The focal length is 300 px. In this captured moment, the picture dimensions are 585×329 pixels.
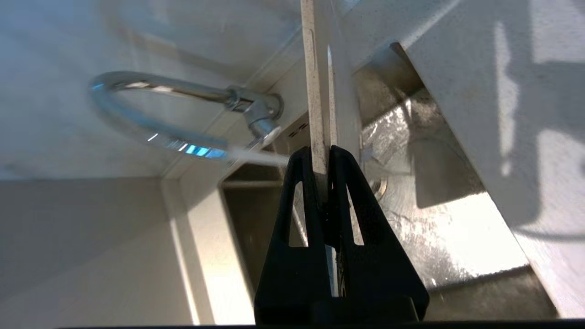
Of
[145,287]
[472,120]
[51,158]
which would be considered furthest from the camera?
[145,287]

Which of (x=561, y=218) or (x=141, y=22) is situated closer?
(x=561, y=218)

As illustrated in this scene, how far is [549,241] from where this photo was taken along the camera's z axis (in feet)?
1.099

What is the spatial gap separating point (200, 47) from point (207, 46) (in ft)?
0.037

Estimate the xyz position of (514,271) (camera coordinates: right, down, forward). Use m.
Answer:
(0.357, 0.173, 0.471)

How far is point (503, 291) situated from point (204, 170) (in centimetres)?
73.1

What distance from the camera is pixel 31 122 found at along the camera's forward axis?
509mm

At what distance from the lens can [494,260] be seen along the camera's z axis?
19.55 inches

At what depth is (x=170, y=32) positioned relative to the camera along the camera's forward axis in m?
0.436

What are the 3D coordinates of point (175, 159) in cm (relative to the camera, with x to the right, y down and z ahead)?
(-32.2, -1.6, 80.1)

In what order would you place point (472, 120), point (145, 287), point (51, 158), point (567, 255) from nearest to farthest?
point (567, 255) < point (472, 120) < point (51, 158) < point (145, 287)

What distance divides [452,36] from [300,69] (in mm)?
279

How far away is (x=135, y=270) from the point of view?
2.492ft

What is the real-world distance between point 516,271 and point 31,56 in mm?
790

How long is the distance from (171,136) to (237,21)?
0.263 m

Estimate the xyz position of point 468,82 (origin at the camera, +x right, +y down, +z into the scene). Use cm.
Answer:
(23.7, -11.3, 39.7)

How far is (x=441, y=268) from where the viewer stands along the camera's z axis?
556 mm

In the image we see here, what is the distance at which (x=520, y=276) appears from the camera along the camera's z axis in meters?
0.465

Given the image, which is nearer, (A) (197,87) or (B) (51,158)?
(A) (197,87)

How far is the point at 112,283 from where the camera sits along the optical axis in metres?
0.713

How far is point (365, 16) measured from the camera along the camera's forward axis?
50.8cm

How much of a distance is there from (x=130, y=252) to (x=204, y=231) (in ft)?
0.636

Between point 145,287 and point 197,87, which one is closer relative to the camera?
point 197,87
